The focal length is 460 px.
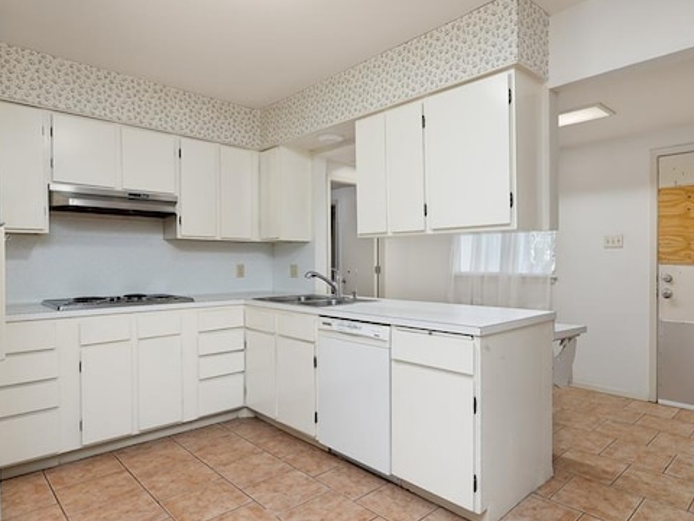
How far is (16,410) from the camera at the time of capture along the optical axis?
2555mm

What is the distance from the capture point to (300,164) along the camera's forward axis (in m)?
3.84

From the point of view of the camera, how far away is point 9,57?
288 cm

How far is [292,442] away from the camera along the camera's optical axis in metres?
2.91

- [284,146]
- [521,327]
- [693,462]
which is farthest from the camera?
[284,146]

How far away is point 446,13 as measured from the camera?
234 cm

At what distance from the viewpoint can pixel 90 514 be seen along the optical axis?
2.15 meters

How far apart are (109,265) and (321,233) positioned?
156 cm

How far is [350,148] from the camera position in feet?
13.0

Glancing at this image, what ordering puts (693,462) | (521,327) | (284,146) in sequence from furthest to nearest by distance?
(284,146), (693,462), (521,327)

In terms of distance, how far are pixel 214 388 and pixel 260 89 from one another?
84.7 inches

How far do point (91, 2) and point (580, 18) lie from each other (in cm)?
235

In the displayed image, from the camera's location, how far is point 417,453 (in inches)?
81.1

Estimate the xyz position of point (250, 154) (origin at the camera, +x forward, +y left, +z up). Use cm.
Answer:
(389, 77, 86)

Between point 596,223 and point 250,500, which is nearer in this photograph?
point 250,500

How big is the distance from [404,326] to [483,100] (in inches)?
46.9

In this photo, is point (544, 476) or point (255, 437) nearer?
point (544, 476)

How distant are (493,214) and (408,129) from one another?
2.56 ft

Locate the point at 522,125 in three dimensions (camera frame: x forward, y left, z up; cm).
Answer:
(220, -86, 66)

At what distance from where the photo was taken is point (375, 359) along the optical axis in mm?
2274

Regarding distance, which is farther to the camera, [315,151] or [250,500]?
[315,151]

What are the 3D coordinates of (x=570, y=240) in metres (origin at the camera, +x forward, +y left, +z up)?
(4.17, -2.13, 0.18)

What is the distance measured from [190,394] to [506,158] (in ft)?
8.08
